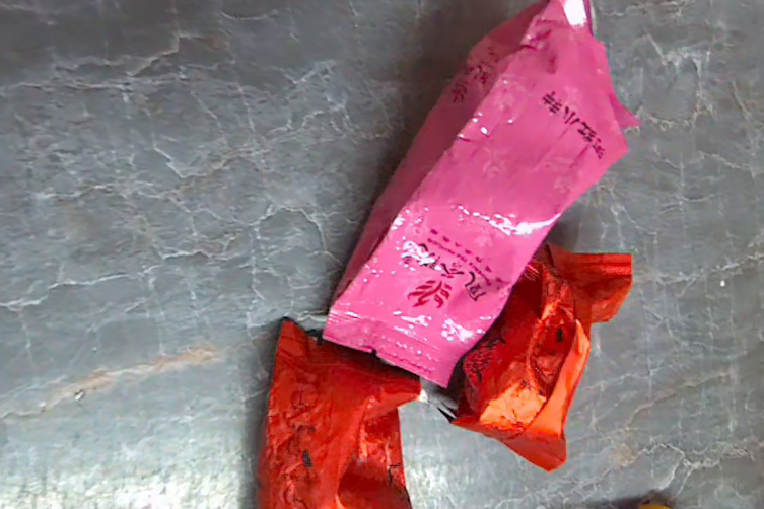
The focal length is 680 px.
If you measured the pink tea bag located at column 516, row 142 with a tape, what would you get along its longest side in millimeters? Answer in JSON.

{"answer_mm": 124}

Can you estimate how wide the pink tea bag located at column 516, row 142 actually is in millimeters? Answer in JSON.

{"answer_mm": 51}

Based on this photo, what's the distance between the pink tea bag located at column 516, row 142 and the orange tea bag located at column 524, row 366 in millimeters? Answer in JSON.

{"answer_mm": 72}

